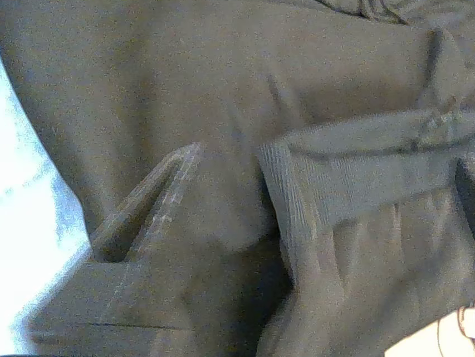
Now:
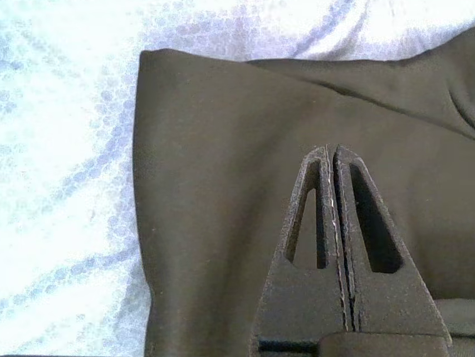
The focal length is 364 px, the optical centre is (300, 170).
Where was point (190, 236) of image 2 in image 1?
[88, 122]
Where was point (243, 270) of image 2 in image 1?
[150, 148]
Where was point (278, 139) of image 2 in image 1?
[143, 35]
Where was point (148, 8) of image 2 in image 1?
out of view
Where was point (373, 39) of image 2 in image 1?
out of view
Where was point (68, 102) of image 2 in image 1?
out of view
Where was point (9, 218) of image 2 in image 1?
out of view
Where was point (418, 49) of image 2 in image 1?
out of view
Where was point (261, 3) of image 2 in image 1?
out of view
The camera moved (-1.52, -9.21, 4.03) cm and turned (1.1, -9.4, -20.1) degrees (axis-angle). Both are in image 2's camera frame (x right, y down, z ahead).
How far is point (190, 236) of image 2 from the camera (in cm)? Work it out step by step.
Same point in image 1: (88, 122)
Lens distortion: small
With the camera's turn undone = (88, 122) rotated by (-1.1, 9.4, 20.1) degrees = (186, 77)
Shift in y = 77 - 236 = -159 px
Pixels from centre = 77 - 170 = -93 px
Depth = (focal length · move down - pixels from centre · move ahead) / shift = (364 · (-9.21) - (-93) · 4.03) / (-159) = (-3352.44 - (-374.79)) / (-159) = -2977.65 / (-159) = 18.7 cm
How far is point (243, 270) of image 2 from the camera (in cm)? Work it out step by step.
Same point in image 1: (150, 148)
Lens distortion: small
With the camera's turn undone = (150, 148) rotated by (-1.1, 9.4, 20.1) degrees = (229, 118)
Shift in y = 118 - 270 = -152 px
Pixels from centre = 118 - 170 = -52 px
Depth = (focal length · move down - pixels from centre · move ahead) / shift = (364 · (-9.21) - (-52) · 4.03) / (-152) = (-3352.44 - (-209.56)) / (-152) = -3142.88 / (-152) = 20.7 cm
